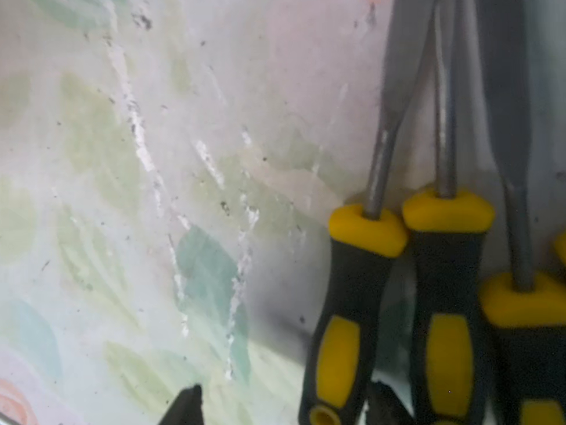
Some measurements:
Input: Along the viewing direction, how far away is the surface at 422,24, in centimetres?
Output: Maybe 7.6 centimetres.
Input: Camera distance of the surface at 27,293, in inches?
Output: 5.3 inches from the camera.
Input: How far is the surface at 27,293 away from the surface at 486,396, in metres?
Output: About 0.140 metres.
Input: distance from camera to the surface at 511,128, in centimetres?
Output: 7.8 centimetres, roughly.
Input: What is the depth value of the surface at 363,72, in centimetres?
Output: Roughly 8.2 centimetres from the viewpoint.
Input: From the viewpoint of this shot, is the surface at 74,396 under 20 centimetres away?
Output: yes
